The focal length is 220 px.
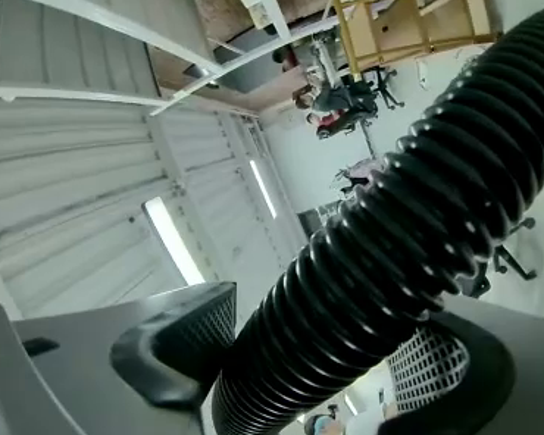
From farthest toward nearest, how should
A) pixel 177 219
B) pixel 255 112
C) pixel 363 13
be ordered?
pixel 255 112, pixel 177 219, pixel 363 13

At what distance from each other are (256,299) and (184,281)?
195.8cm

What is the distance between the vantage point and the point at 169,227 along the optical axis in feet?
6.398

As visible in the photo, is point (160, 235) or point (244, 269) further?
point (244, 269)

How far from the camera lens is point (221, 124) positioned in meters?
4.388

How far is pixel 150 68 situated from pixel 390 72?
7.816ft

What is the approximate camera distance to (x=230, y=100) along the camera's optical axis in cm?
386.7

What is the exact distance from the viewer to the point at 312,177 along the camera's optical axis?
6052mm

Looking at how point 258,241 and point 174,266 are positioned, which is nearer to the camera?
point 174,266

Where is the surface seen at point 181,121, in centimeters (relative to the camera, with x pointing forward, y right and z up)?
(318.5, -144.6, 144.5)

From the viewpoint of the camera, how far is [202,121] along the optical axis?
3.760m

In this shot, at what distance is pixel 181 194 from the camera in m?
2.267

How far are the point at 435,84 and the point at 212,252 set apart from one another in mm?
2972

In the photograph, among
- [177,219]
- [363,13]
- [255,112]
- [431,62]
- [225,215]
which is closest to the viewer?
[363,13]

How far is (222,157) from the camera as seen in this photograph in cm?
411.3

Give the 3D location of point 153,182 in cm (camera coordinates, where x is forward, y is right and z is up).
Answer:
(245.1, -137.3, 36.0)

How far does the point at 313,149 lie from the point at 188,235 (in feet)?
13.830

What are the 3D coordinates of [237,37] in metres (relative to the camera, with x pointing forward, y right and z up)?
(1.090, -0.246, 1.077)

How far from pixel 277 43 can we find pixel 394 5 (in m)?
0.654

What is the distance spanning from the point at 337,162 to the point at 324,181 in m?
0.659

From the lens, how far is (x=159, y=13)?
0.632 m

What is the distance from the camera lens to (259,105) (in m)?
4.914
